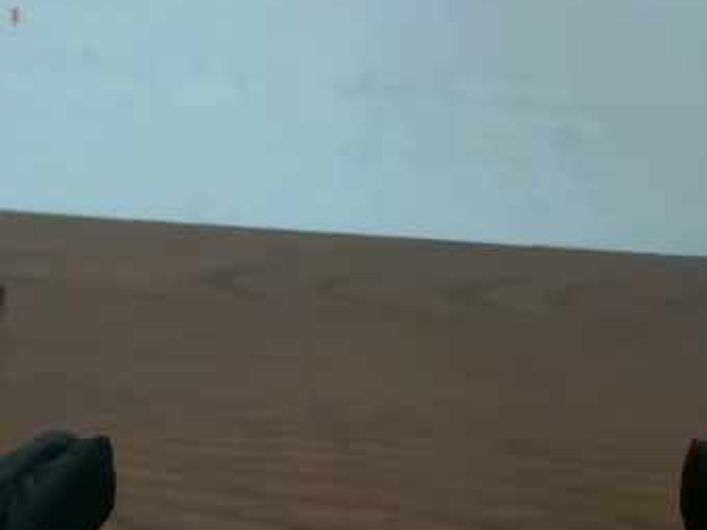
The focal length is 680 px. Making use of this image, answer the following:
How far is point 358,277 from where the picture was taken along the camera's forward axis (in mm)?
569

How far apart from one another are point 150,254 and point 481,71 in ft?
1.05

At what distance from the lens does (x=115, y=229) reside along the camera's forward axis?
0.60 metres

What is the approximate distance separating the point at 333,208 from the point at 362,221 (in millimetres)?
30

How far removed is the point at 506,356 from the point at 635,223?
0.876ft

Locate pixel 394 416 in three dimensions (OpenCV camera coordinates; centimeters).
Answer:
(2.5, 9.2, 41.4)

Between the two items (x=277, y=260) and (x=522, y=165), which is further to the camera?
(x=522, y=165)

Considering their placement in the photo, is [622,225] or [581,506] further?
[622,225]

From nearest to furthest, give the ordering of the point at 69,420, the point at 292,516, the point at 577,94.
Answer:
1. the point at 292,516
2. the point at 69,420
3. the point at 577,94

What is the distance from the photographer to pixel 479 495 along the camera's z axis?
36.3 cm

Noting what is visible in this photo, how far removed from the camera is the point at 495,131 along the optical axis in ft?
1.99

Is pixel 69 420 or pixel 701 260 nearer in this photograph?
pixel 69 420

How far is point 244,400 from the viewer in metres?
0.41

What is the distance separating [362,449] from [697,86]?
47.0cm

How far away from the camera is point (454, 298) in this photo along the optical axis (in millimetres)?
552

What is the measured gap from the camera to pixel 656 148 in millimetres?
625

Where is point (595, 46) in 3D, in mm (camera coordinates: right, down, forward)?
(217, -195, 580)

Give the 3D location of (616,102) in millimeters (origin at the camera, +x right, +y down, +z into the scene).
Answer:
(244, -150, 603)

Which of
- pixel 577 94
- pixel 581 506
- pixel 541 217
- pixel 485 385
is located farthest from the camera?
pixel 541 217

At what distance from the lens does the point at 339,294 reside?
0.54 m

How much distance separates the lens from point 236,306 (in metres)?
0.51

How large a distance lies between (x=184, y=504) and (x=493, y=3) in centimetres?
45.1

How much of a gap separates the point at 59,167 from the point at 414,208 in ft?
1.03
